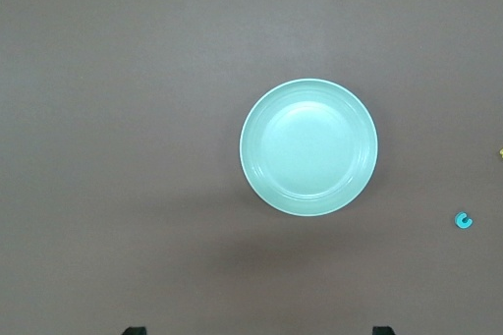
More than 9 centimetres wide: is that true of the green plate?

Yes

